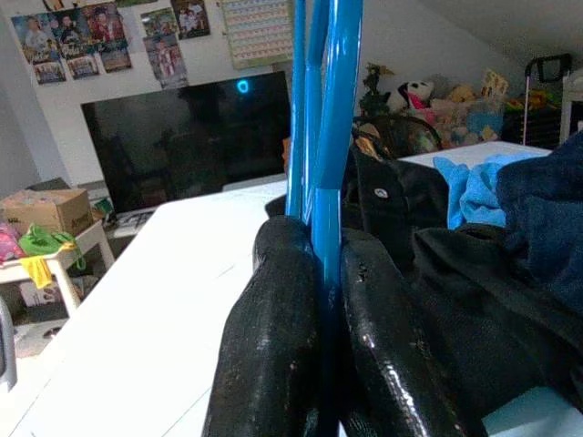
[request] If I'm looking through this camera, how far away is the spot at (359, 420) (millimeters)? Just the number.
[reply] 64
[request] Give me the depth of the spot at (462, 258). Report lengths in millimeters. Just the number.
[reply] 211
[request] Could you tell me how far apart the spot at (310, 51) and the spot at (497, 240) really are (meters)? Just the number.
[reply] 0.163
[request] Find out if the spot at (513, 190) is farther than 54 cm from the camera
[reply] no
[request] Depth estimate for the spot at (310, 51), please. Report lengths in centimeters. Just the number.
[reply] 12.3
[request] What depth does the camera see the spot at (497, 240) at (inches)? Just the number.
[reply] 8.5
